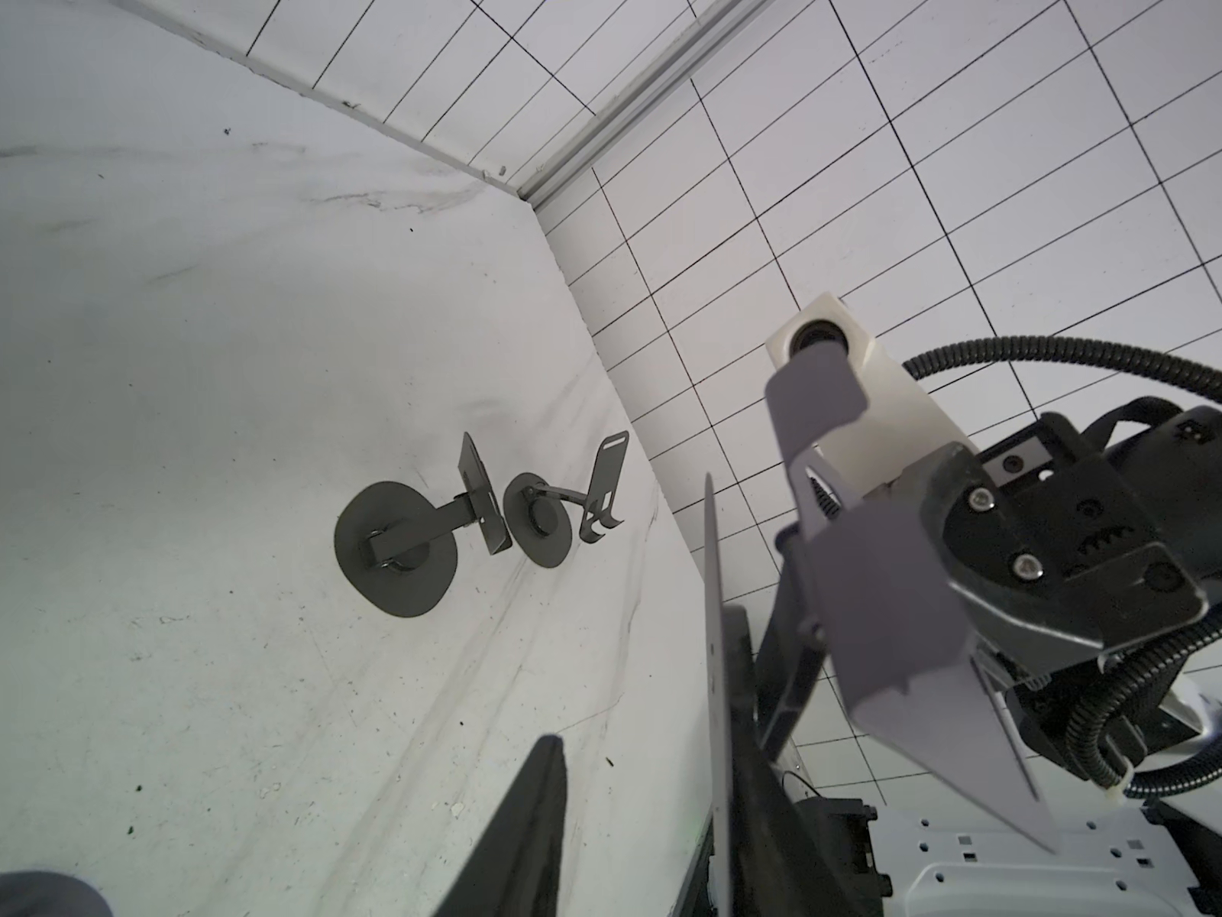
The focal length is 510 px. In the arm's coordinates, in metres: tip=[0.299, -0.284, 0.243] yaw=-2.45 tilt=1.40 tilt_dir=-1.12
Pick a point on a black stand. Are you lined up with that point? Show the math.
Black stand: pixel (391, 536)
Going straight down, the gripper lands at: (128, 896)
Error right in the image ≈ 0.033 m
Error up in the image ≈ 0.164 m
Image right, in the arm's axes = (cos(yaw), sin(yaw)) = (cos(-2.45), sin(-2.45)) = (-0.770, -0.638)
Image up, in the arm's axes = (-sin(yaw), cos(yaw)) = (0.638, -0.770)
Move = error right × image right + error up × image up = 0.033 × (-0.770, -0.638) + 0.164 × (0.638, -0.770) = (0.079, -0.147) m
Target = tip + move = (0.299, -0.284) + (0.079, -0.147) = (0.378, -0.431) m
Distance to move = √(0.079² + (-0.147)²) = 0.167 m
Lined up (within 0.02 m)? 0.167 ≥ 0.02, so no
